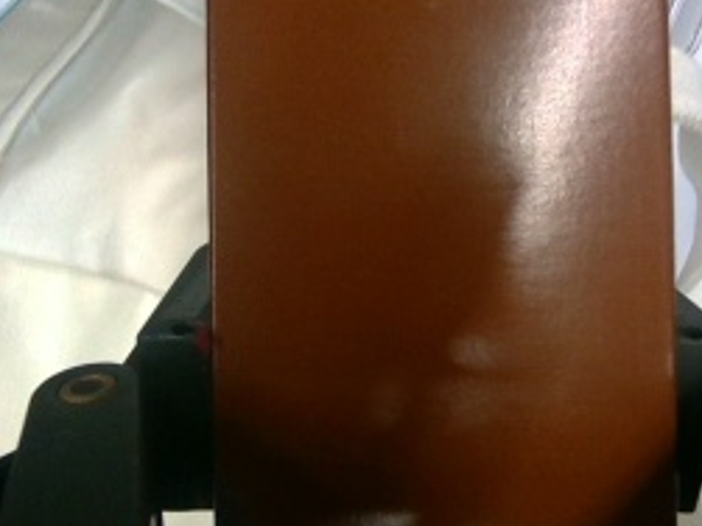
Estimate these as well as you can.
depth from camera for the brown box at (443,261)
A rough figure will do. Relative to the camera, the brown box at (443,261) sits at a depth of 7 centimeters.
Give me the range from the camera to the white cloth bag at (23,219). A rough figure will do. From the lens, the white cloth bag at (23,219) is about 24 centimeters away.
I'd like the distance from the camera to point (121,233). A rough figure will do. The depth of point (121,233) is 26 centimeters.
